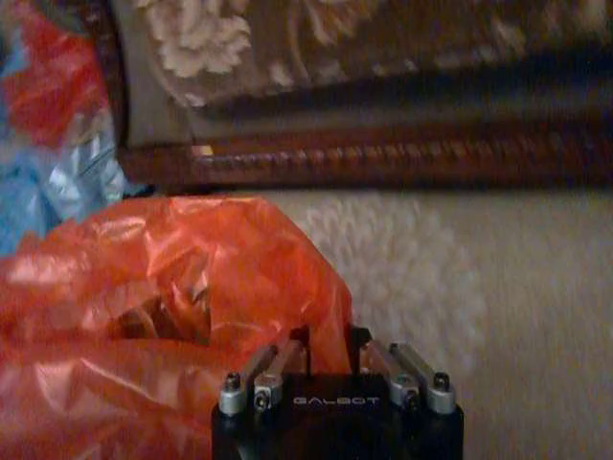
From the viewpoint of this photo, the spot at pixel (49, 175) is 84.4 cm away.
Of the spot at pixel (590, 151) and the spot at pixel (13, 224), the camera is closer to the spot at pixel (590, 151).
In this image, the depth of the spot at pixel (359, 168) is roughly 63.1 cm.
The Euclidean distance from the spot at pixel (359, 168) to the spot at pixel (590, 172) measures 37.8 cm.
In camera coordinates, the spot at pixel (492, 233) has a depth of 58.5 cm.
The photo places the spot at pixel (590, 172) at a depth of 50.1 cm.
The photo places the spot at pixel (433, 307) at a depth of 52.9 cm.
